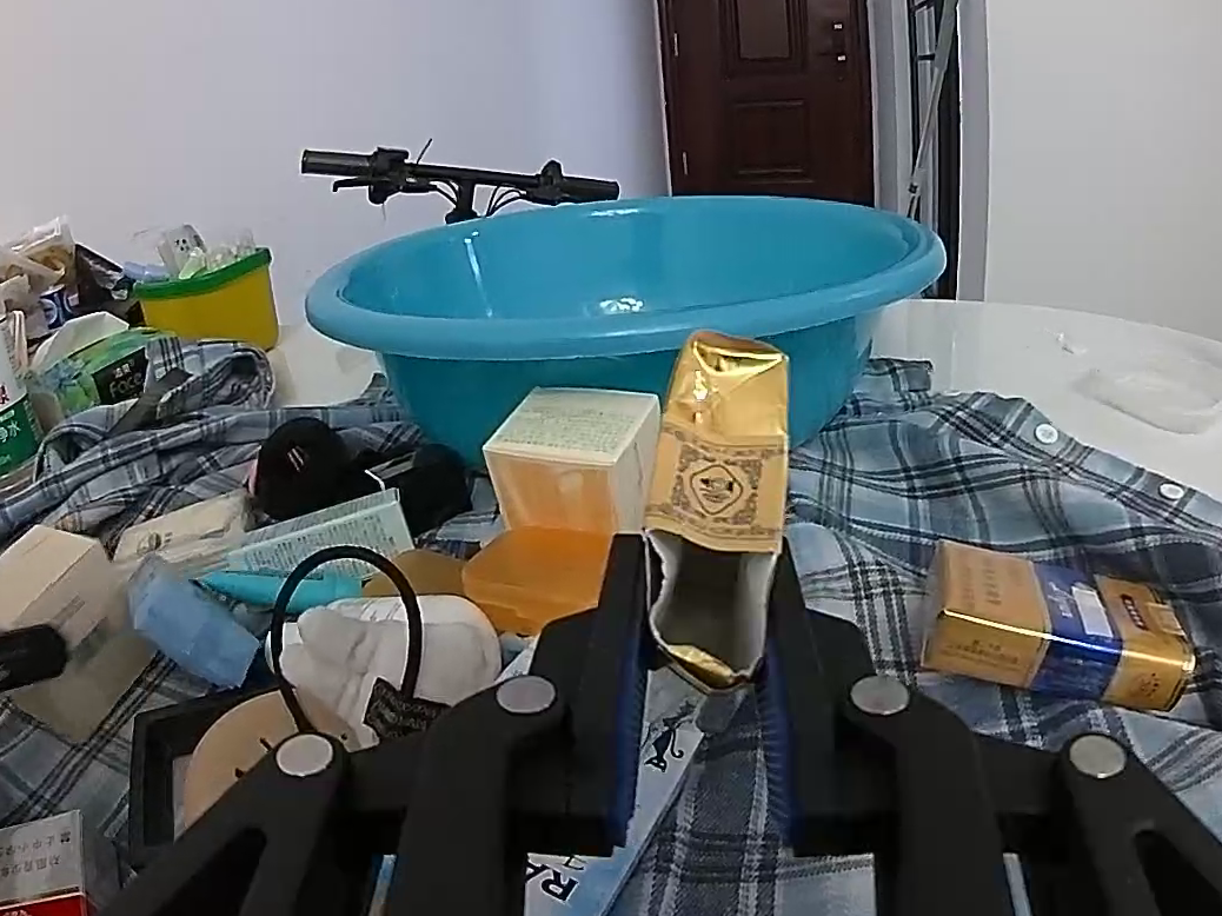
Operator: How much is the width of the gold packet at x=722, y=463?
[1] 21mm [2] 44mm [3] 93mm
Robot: 1
